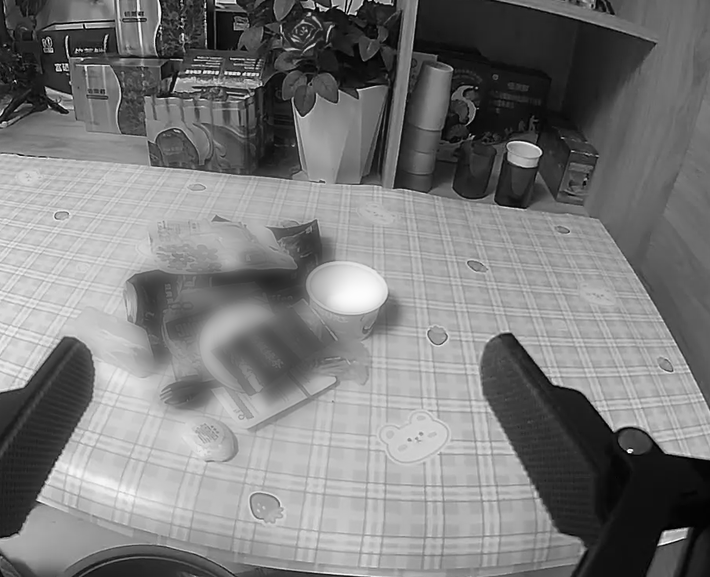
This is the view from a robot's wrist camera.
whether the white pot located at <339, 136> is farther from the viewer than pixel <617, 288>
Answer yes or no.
Yes

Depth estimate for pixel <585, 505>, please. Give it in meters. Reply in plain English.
The distance between the camera and pixel <585, 505> comes out to 0.075 meters.

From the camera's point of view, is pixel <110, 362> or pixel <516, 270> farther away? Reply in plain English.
Comparing pixel <516, 270> with pixel <110, 362>, the object at greater depth is pixel <516, 270>.

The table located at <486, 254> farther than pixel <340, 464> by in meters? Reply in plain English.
The table located at <486, 254> is farther from the camera than pixel <340, 464> by 0.278 meters.

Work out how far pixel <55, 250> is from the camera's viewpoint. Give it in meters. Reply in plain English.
The distance from the camera to pixel <55, 250> is 0.572 meters.

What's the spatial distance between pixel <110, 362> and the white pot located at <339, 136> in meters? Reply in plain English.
Pixel <110, 362> and the white pot located at <339, 136> sit about 0.515 meters from each other.

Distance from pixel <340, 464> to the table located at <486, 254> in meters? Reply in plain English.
The segment joining the table located at <486, 254> and pixel <340, 464> has a length of 0.400 meters.

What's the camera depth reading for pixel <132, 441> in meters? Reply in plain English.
In this image, the depth of pixel <132, 441> is roughly 0.392 meters.

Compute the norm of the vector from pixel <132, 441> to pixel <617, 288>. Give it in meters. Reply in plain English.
The distance separating pixel <132, 441> and pixel <617, 288> is roughly 0.668 meters.

